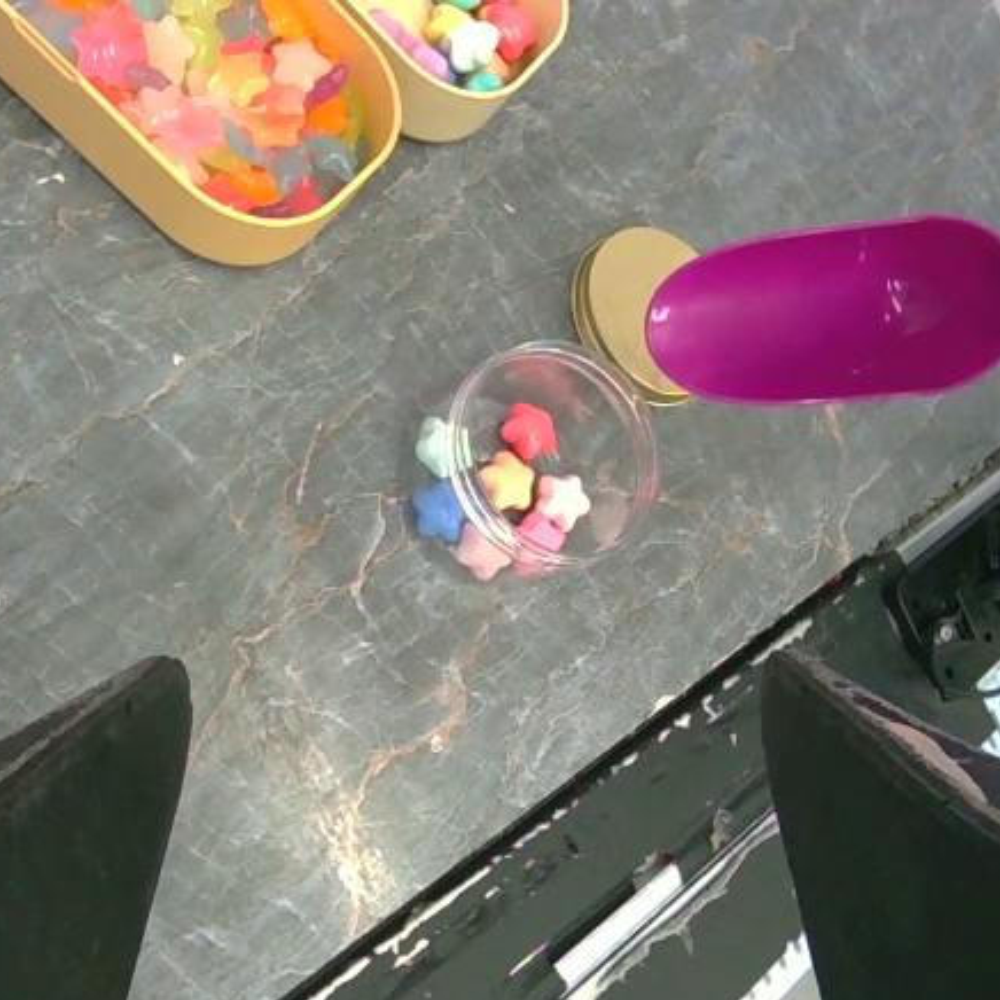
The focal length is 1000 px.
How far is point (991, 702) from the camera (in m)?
0.53
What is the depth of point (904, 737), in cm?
10.6
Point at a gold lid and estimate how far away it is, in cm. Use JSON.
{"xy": [641, 253], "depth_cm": 45.6}
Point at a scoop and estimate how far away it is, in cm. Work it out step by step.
Position in the image: (842, 310)
Edges: (924, 216), (944, 391)
Size in pixels = √((944 - 924)² + (391 - 216)²) = 176 px
Physical size ≈ 5.7 cm
Depth = focal length · physical size / size in pixels = 1000 · 5.7 / 176 = 32.4 cm
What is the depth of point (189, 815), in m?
0.33
